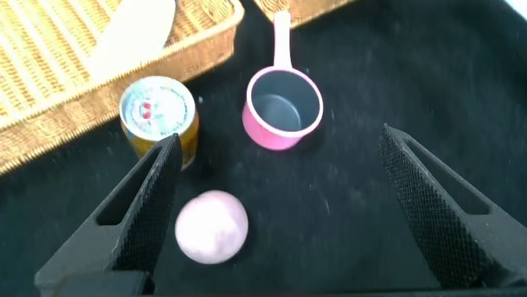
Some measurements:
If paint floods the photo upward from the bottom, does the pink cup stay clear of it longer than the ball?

yes

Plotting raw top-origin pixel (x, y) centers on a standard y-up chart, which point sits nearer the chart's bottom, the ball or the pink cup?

the pink cup

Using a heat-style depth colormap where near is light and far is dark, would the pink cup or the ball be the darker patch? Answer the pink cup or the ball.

the pink cup

